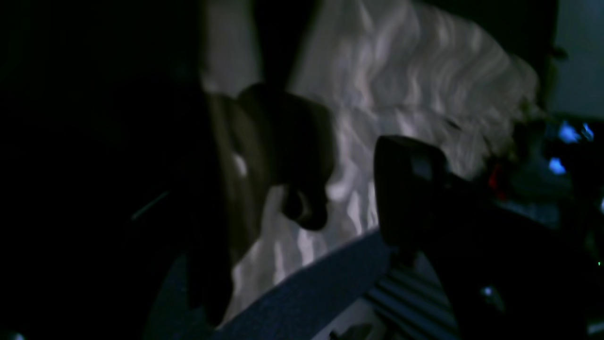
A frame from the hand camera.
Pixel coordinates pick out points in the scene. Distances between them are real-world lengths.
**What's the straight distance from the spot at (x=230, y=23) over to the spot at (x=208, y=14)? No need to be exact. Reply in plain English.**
Somewhere around 10 millimeters.

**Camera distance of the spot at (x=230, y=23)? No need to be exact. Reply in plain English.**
It's roughly 104 millimeters from the lens.

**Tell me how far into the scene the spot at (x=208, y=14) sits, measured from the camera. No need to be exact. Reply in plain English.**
97 millimeters, roughly.

